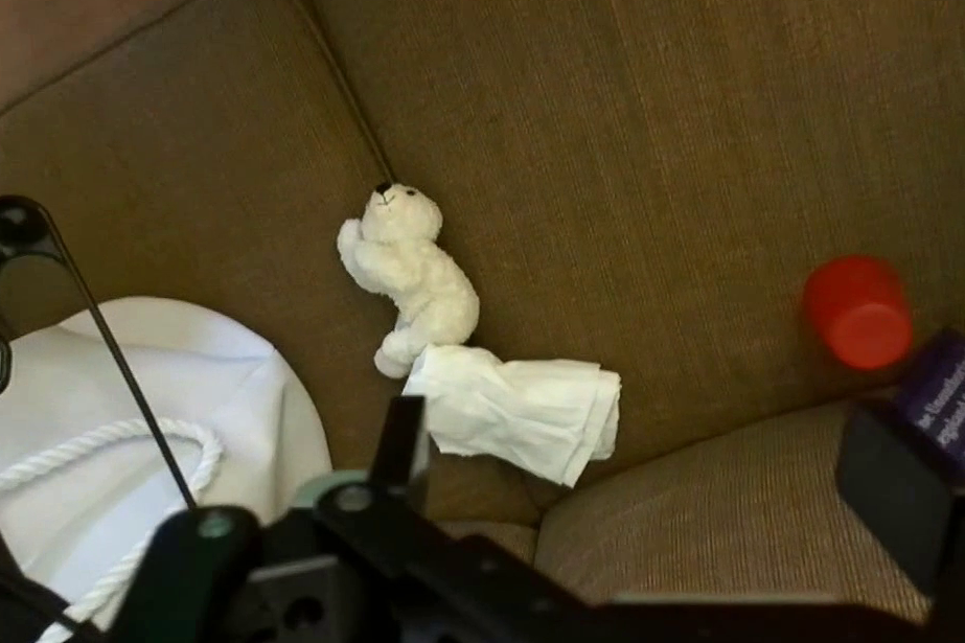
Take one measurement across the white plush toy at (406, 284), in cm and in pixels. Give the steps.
Real size ≈ 14.4 cm
Endpoints: (369, 199), (432, 343)
Apparent size = √((432 - 369)² + (343 - 199)²) = 157 px
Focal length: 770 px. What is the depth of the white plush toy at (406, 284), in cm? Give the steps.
Depth = focal length · real size / apparent size = 770 · 14.4 / 157 = 70.6 cm
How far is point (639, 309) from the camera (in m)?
0.70
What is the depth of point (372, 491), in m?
0.12
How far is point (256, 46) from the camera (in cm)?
70.0
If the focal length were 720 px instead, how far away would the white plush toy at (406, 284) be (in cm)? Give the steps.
Depth = focal length · real size / apparent size = 720 · 14.4 / 157 = 66.0 cm
